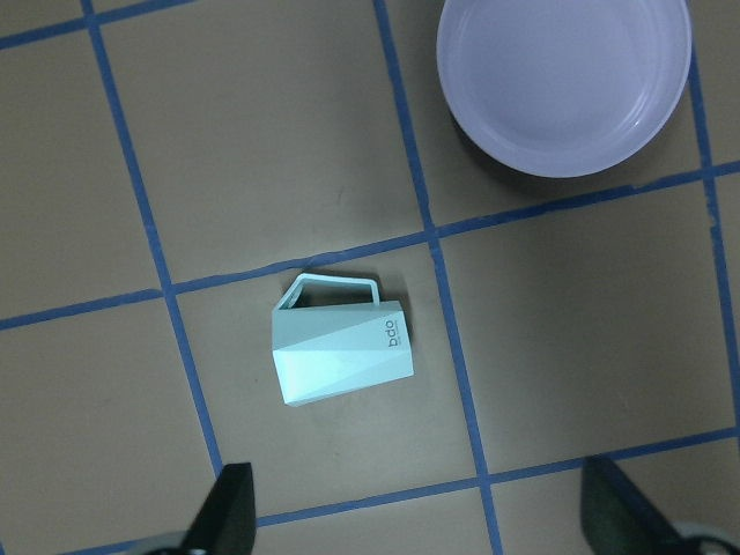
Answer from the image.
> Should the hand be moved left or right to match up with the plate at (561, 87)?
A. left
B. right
B
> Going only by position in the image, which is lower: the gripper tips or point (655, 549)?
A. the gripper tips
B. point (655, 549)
B
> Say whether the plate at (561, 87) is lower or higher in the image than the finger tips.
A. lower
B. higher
B
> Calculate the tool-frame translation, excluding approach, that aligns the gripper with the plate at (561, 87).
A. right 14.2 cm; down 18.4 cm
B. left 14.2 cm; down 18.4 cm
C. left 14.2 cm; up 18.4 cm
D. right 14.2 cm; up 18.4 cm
D
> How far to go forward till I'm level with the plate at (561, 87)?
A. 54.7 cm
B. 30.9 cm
B
